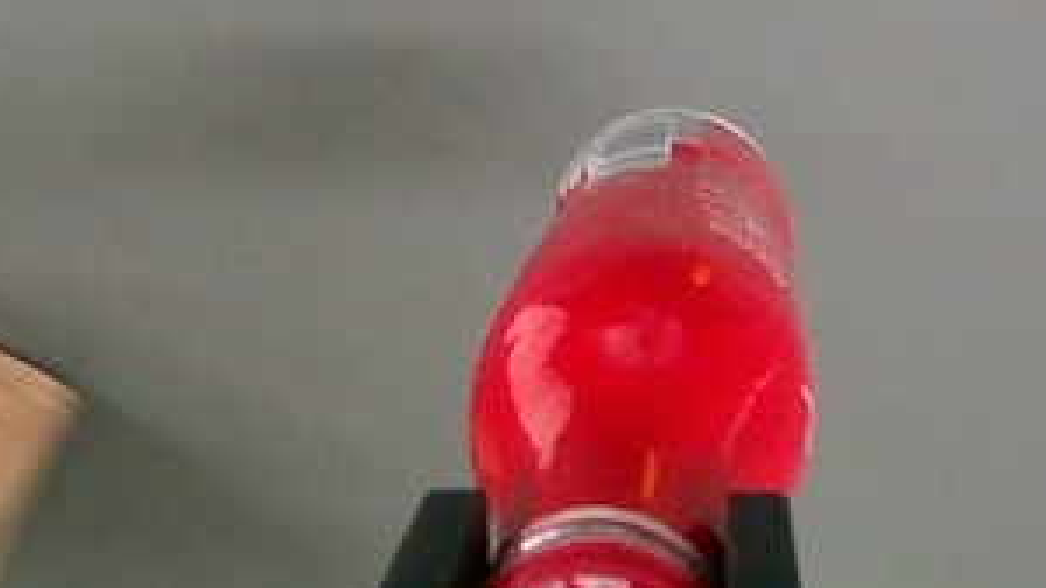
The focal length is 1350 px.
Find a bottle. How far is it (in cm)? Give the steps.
Position in the image: (641, 369)
Opposite edges: (477, 476), (792, 489)
Span in the image = sqrt((792 - 477)^2 + (489 - 476)^2) = 315 px
True span ≈ 4.0 cm
Depth = focal length * true span / span in the image = 1350 * 4.0 / 315 = 17.1 cm
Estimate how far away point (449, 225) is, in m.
0.61
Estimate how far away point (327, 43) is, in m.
0.57
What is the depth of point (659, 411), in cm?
15.8
